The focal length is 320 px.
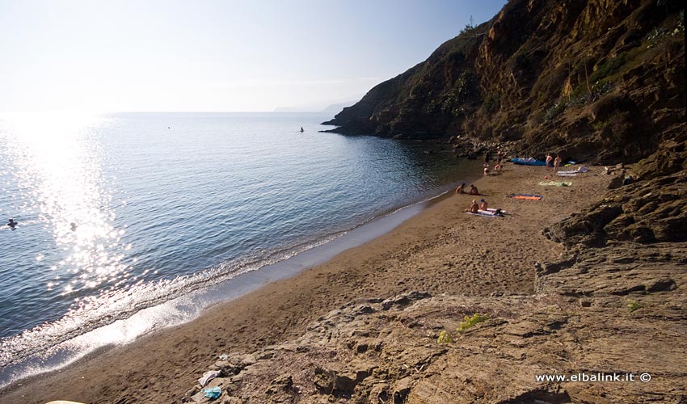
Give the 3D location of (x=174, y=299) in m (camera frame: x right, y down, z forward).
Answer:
(-8.51, 4.92, 16.25)

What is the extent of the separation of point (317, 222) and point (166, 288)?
12.1m

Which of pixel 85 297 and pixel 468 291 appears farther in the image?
pixel 85 297

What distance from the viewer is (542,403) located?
4961 mm

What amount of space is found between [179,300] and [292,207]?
15038 millimetres

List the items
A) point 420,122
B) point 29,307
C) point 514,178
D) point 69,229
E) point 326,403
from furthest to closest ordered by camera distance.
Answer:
1. point 420,122
2. point 514,178
3. point 69,229
4. point 29,307
5. point 326,403

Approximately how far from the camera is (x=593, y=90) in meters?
35.8

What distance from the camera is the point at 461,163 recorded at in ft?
152

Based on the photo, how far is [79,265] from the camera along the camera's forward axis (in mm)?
20016

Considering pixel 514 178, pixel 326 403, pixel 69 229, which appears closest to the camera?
pixel 326 403

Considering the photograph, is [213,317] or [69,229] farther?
[69,229]

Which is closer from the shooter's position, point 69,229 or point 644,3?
point 69,229

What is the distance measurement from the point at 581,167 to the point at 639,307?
28.5m

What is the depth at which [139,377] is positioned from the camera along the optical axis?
11.1 metres

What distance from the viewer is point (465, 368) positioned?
6109 mm

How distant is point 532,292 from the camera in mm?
12086

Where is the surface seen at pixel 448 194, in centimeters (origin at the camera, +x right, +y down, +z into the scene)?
(1054, -77, 3241)

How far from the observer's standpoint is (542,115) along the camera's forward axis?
42.5 metres

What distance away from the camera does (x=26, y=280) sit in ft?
59.9

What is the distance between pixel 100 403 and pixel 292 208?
806 inches

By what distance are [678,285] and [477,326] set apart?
16.7ft

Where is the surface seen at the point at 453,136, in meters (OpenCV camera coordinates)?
(22.54, -13.39, 66.25)

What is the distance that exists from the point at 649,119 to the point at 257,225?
34.6 meters
